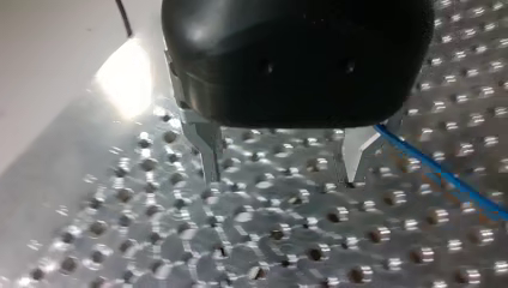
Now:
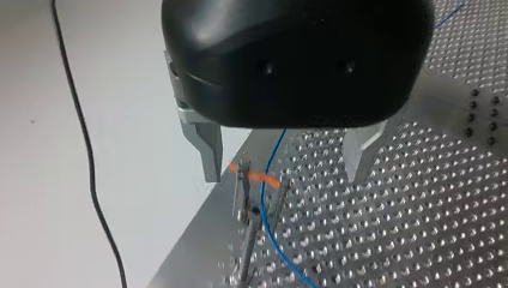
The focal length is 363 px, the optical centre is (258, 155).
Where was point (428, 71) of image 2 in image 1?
out of view
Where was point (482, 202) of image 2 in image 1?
out of view
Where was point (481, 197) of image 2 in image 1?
out of view
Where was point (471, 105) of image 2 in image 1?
out of view
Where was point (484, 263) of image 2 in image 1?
out of view
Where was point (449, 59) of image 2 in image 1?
out of view
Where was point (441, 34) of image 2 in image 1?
out of view
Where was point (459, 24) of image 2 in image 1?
out of view
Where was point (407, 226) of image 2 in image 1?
out of view
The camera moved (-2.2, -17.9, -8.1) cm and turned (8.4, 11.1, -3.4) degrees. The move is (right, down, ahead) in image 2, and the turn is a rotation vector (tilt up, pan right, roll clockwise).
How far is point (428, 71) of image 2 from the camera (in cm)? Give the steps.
In image 1: out of view, so can't triangulate
Estimated depth ≈ 56.6 cm
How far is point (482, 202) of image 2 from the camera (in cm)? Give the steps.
In image 1: out of view, so can't triangulate
Estimated depth ≈ 43.0 cm
